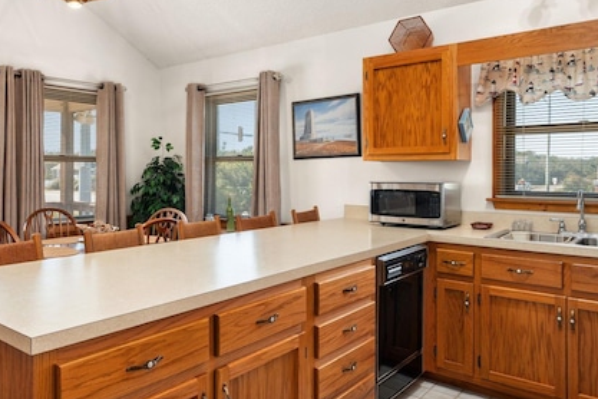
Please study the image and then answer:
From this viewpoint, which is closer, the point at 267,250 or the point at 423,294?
the point at 267,250

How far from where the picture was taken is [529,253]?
9.07 ft

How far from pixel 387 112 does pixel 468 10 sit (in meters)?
0.90

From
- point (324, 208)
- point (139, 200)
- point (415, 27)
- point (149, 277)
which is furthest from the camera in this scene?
point (139, 200)

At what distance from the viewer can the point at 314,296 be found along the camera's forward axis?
2.05 metres

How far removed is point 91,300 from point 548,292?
232 cm

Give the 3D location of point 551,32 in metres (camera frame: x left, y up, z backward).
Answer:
(-1.48, 1.00, -3.00)

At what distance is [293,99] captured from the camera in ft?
14.3

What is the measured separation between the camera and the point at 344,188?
411cm

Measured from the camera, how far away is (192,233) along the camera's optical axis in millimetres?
2763

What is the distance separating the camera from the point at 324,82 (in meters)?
4.16

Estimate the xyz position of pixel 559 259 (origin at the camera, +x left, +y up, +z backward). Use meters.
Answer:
(-1.32, -0.29, -2.69)

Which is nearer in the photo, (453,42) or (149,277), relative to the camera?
(149,277)

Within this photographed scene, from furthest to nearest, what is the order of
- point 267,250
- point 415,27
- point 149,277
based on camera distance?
point 415,27 > point 267,250 > point 149,277

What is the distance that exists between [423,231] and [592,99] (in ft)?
4.32

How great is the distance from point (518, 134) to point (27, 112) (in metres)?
3.99

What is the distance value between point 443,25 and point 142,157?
3413mm

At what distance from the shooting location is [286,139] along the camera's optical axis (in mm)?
4435

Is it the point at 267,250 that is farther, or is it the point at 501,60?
the point at 501,60

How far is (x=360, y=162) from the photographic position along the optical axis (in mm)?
4018

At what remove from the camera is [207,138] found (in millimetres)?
5081

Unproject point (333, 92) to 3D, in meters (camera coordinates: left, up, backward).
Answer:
(-0.28, 0.91, -4.12)

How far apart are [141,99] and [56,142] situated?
109 centimetres
